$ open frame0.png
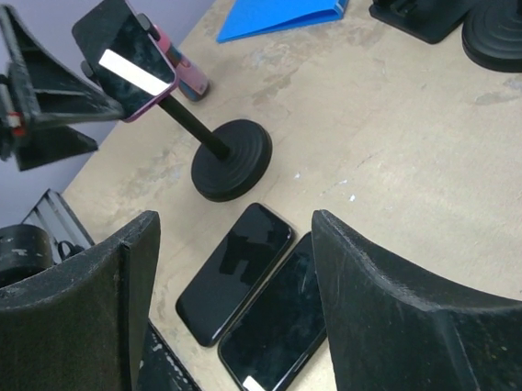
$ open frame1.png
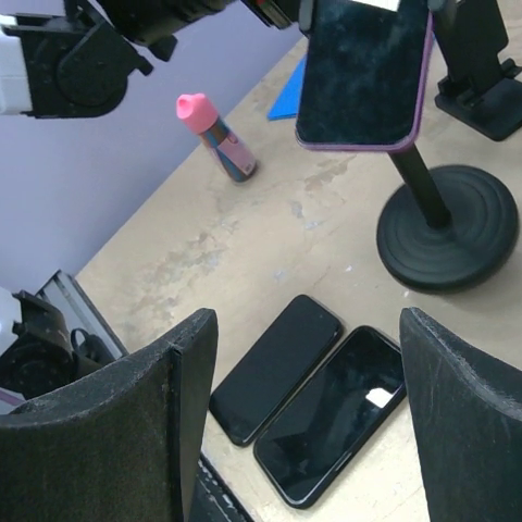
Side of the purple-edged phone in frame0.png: left.
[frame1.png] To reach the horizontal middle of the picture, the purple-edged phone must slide left.
